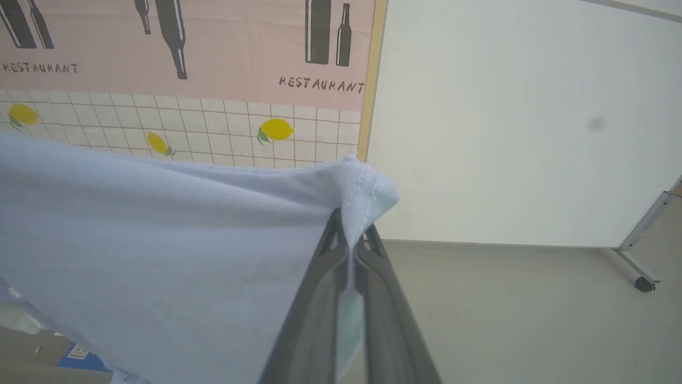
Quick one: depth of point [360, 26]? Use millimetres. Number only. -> 440
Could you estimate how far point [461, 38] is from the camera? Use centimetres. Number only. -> 58.6
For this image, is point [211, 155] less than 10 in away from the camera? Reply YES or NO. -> NO
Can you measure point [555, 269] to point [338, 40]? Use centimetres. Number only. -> 107.5
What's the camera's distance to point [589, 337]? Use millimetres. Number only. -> 721
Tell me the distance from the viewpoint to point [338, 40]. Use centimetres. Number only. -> 45.3
